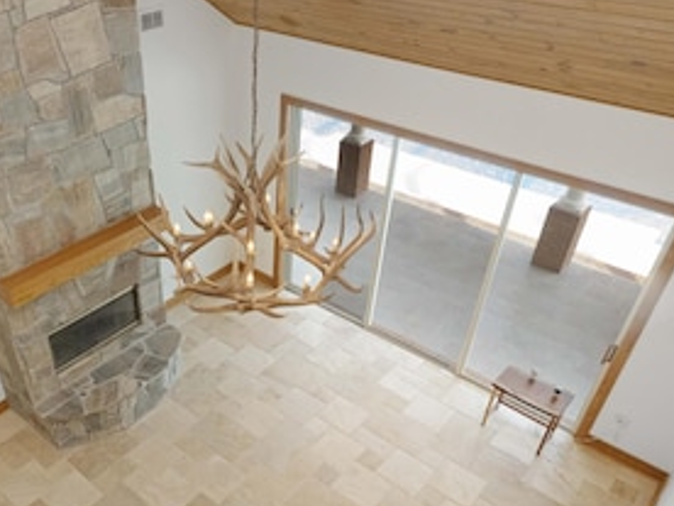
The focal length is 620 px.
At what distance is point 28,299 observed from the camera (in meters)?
3.93

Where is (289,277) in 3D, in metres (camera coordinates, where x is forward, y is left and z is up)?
(6.70, 0.58, -0.29)

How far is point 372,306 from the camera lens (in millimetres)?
6111

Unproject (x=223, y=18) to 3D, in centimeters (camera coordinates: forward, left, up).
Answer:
(566, 108, 206)

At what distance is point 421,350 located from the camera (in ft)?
19.6

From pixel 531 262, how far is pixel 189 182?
419 centimetres

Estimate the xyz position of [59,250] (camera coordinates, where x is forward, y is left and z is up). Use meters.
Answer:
(4.21, 2.03, 0.02)

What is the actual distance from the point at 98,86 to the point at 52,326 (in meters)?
1.75

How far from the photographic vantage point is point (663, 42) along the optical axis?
339cm

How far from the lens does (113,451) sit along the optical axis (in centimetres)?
451

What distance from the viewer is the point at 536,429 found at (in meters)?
5.30

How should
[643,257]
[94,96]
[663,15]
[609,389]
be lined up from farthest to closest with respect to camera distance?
[643,257], [609,389], [94,96], [663,15]

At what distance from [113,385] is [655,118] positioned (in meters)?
4.10

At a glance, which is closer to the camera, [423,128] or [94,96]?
[94,96]

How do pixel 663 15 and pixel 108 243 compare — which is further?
pixel 108 243

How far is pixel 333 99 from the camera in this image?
544 centimetres

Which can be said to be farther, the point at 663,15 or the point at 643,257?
the point at 643,257

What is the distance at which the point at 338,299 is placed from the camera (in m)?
6.48

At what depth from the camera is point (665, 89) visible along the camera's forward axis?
12.7 feet

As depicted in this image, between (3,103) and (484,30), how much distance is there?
9.43 feet

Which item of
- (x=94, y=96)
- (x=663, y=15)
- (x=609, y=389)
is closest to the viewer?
(x=663, y=15)

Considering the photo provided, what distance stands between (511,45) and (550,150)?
903 millimetres

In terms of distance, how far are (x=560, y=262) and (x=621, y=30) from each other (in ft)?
14.8
